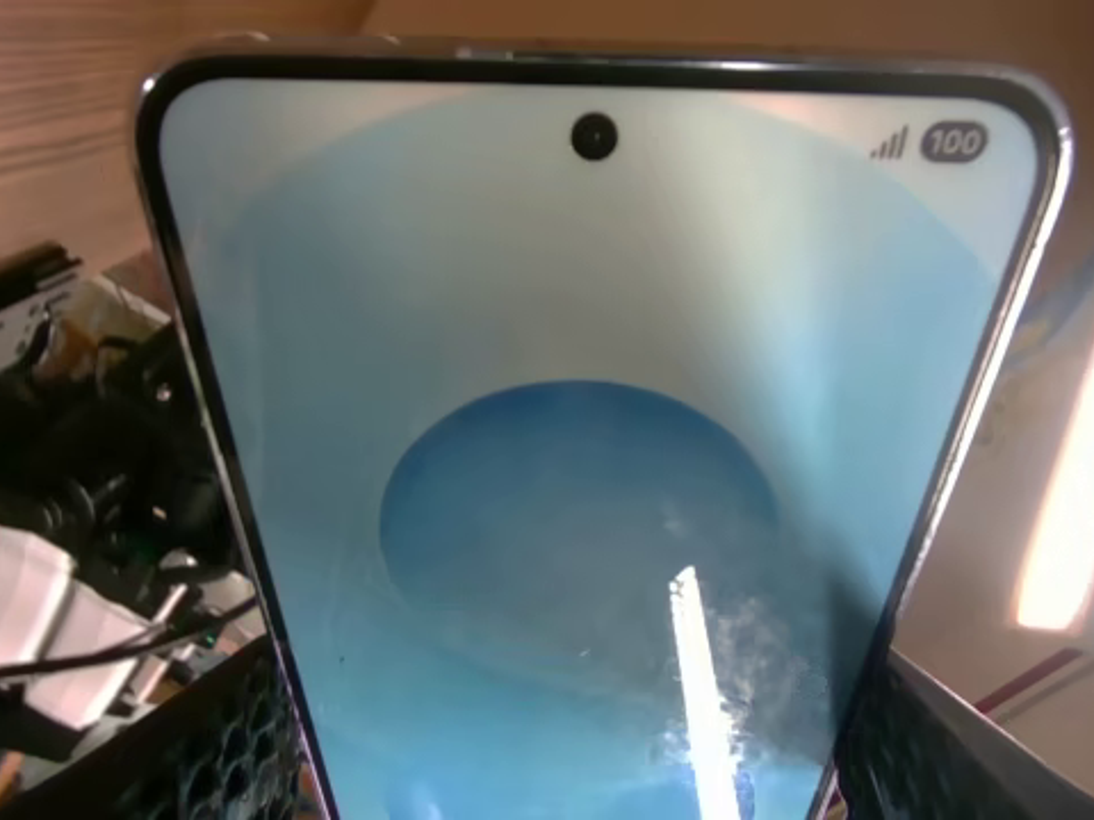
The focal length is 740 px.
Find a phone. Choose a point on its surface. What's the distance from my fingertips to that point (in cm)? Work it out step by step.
Where the fingertips would meet: at (566, 674), depth ≈ 9.5 cm
Phone: at (600, 294), depth ≈ 6.0 cm
Ahead = object depth - fingertip depth = 6.0 - 9.5 = -3.5 cm
Right of the fingertips ≈ 0.3 cm
Down from the fingertips ≈ -4.3 cm
Total distance = √(ahead² + right² + down²) = √((-3.5)² + 0.3² + (-4.3)²) = 5.6 cm
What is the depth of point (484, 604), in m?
0.078
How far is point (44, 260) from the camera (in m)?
0.521
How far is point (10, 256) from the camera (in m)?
0.486
